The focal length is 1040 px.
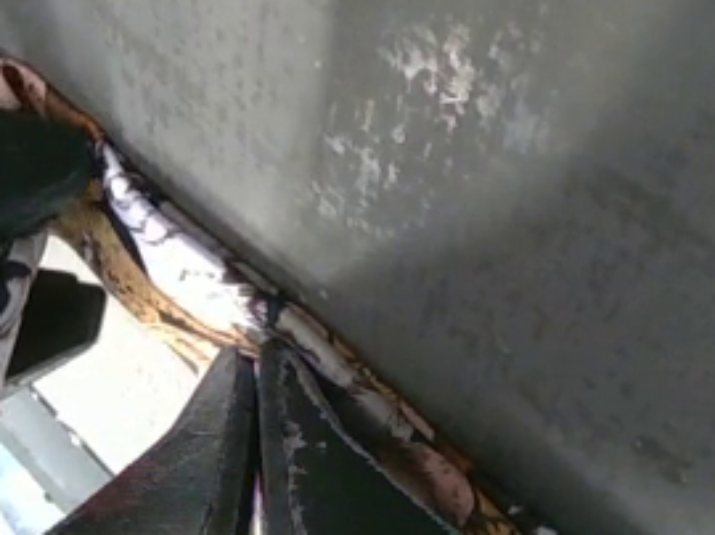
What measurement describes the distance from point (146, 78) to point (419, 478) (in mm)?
60

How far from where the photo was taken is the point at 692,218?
0.253 ft

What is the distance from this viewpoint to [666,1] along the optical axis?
0.067m

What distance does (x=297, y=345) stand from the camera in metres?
0.137

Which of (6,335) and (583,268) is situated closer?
(583,268)

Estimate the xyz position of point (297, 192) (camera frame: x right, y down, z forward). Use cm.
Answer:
(-0.7, -0.9, 11.9)

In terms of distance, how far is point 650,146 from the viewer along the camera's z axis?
0.076 m

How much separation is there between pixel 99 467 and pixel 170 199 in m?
0.216

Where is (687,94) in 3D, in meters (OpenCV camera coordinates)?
(0.022, -0.012, 0.070)

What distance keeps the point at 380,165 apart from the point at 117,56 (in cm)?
4.7

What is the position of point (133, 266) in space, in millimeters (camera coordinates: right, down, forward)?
(-33, 0, 152)

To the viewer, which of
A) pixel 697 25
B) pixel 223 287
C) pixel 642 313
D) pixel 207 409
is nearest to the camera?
pixel 697 25

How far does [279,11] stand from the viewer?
0.099 m

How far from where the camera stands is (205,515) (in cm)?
8.8

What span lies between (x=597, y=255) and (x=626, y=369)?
0.042 feet

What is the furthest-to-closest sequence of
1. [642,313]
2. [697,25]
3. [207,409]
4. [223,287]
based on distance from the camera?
[223,287], [207,409], [642,313], [697,25]

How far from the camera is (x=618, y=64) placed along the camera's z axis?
0.239 ft

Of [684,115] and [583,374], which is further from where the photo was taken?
[583,374]

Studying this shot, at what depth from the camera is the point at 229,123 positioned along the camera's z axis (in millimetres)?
121

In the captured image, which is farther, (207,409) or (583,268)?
(207,409)

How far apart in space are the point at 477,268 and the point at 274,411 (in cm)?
3.0

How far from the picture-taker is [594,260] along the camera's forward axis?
8.8 centimetres

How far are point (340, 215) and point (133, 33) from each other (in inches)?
1.39
